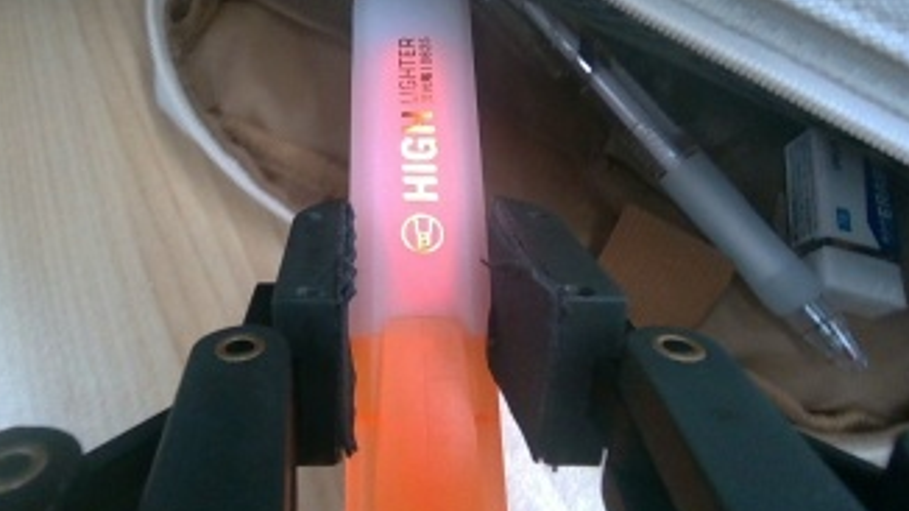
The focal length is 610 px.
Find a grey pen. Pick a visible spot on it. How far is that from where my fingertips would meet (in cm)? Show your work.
Where the fingertips would meet: pixel (415, 249), depth ≈ 11.2 cm
Grey pen: pixel (779, 277), depth ≈ 12.7 cm
Ahead = object depth − fingertip depth = 12.7 − 11.2 = 1.5 cm
Right of the fingertips ≈ 7.8 cm
Down from the fingertips ≈ 0.7 cm
Distance = √(ahead² + right² + down²) = √(1.5² + 7.8² + 0.7²) = 8.0 cm
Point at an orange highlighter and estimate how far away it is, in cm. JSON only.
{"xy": [428, 501], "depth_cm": 7.0}
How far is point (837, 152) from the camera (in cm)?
14.2
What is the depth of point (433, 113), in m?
0.098
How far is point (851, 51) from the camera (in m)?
0.084
